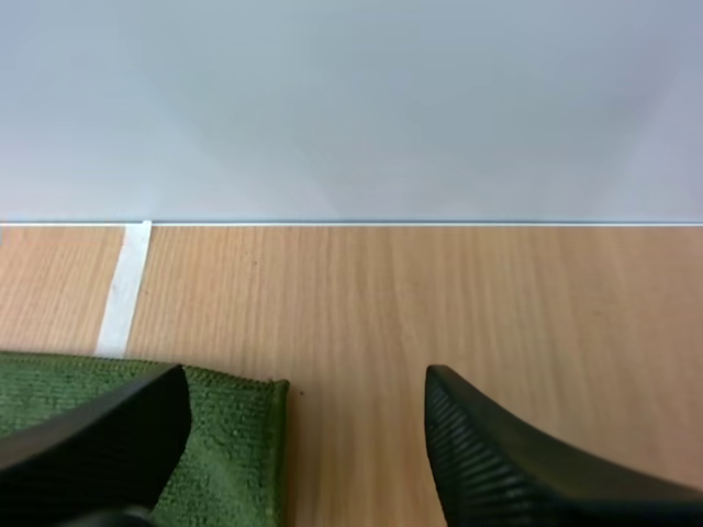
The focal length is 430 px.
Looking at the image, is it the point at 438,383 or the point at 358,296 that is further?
the point at 358,296

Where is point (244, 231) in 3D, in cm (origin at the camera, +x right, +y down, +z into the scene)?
(-4.6, -1.5, 17.4)

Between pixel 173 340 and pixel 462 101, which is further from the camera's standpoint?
pixel 173 340

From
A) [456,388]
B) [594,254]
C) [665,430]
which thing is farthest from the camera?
[594,254]

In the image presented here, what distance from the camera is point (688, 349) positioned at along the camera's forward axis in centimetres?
14.7

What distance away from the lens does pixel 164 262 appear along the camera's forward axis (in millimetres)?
172

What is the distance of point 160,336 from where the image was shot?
0.162 m

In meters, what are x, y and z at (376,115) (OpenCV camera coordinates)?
(0.005, -0.041, 0.115)

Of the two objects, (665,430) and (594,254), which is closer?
(665,430)

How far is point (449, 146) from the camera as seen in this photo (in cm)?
12.6

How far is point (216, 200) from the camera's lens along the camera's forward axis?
0.159 metres

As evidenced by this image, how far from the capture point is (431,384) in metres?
0.110

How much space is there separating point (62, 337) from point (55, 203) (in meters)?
0.052

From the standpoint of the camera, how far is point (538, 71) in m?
0.100

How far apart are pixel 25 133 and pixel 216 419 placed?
10.7 cm

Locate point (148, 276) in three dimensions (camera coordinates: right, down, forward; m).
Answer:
(-0.083, 0.004, 0.170)

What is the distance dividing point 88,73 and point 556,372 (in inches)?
6.52

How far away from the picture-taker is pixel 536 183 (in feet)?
0.468

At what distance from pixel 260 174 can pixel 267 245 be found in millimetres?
37

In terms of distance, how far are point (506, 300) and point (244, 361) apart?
0.326 feet

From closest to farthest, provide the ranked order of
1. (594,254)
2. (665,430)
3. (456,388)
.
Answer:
(456,388)
(665,430)
(594,254)

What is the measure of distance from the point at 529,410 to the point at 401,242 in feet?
0.248

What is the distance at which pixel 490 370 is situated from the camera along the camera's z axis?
0.150m
